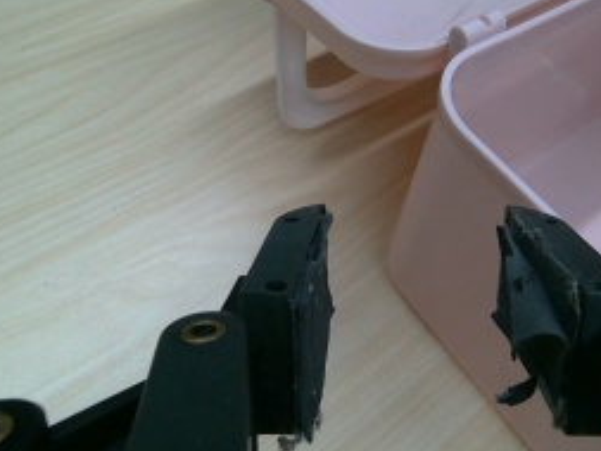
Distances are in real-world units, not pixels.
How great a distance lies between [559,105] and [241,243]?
183mm

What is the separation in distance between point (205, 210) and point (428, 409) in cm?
14.9

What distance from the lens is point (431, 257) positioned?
20.5 cm

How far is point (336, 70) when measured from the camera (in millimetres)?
333

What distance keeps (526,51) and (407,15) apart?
58mm

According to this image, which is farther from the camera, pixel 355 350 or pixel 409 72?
pixel 355 350

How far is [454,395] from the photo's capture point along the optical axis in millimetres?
232

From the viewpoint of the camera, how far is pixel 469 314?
20.2cm

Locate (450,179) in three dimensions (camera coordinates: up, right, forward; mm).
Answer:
(15, 50, 166)

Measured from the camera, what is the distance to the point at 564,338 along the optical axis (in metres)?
0.073

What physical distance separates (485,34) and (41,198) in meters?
0.227

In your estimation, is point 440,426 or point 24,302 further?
point 24,302

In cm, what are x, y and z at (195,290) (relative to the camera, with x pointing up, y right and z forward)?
(-3.1, -4.9, 25.6)

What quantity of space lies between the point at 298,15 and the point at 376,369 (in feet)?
0.516

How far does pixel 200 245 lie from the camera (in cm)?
26.7

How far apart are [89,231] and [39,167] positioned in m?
0.049

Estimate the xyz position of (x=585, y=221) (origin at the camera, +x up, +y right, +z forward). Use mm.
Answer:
(2, 165, 279)

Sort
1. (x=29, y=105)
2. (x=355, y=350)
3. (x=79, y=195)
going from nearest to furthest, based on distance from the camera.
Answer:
1. (x=355, y=350)
2. (x=79, y=195)
3. (x=29, y=105)

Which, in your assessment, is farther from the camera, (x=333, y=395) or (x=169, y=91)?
(x=169, y=91)

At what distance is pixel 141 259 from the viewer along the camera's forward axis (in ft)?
0.862

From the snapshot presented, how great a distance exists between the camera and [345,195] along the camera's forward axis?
28.5cm

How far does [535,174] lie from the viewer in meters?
0.293

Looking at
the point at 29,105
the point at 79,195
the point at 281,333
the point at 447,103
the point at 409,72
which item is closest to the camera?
the point at 281,333
